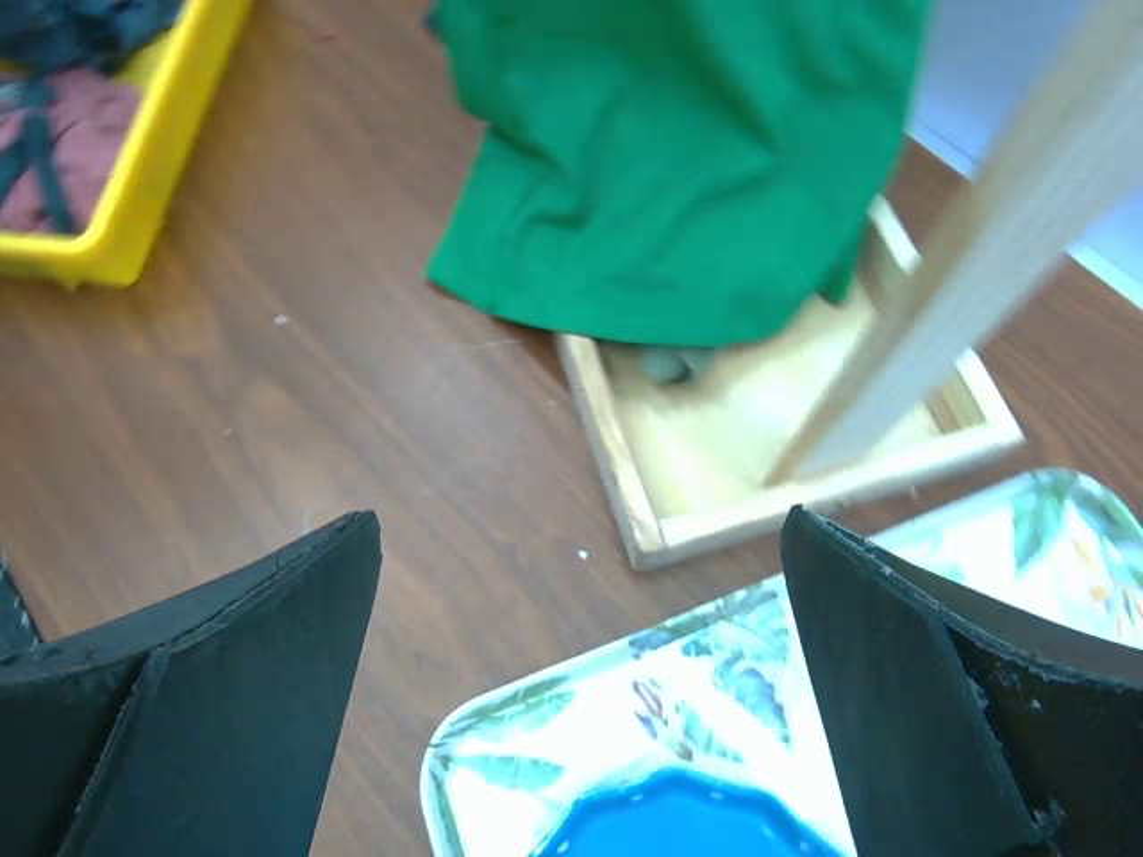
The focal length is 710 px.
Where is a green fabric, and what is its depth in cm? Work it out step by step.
Position in the image: (684, 159)
Edge pixels: (472, 173), (890, 173)
Size in pixels = 890 - 472 = 418 px
True size: about 27.7 cm
Distance = focal length * true size / size in pixels = 710 * 27.7 / 418 = 47.1 cm
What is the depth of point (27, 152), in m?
0.501
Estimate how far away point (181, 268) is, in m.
0.521
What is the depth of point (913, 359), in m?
0.278
